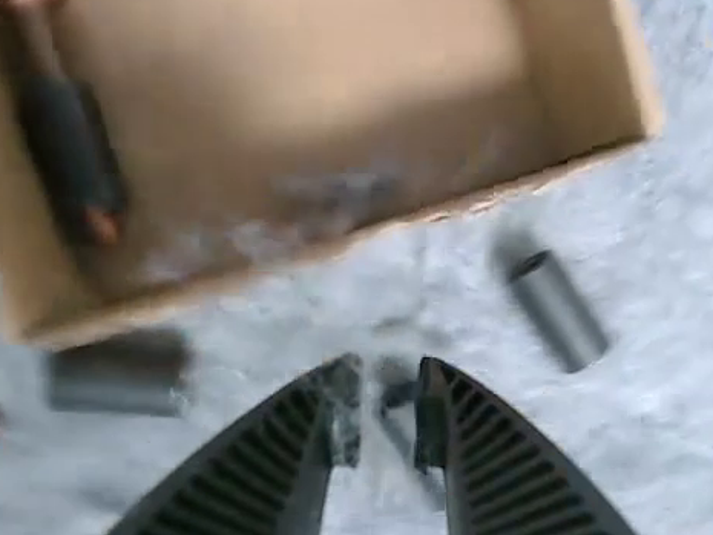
Operator: From this vantage point, how far off is the spot at x=13, y=132? In inches, please. Tell me briefly.
Robot: Close to 6.9 inches.
Operator: Check whether the distance from the camera to the spot at x=689, y=520 is below 20 inches. (Y/N)
Robot: Y
Operator: Depth of the spot at x=675, y=235 from the viewer? In inches, please. Tell me briefly.
Robot: About 8.5 inches from the camera.
Operator: please estimate depth for the spot at x=138, y=120
In inches, please. Tell me briefly.
Robot: I'd estimate 7.8 inches.
Operator: Where along the depth axis is the spot at x=324, y=316, counting from the camera? In inches, please. Tell me briefly.
Robot: Estimated at 8.0 inches.
Operator: Could you check if the spot at x=264, y=175 is closer to the camera than 16 inches? (Y/N)
Robot: Y
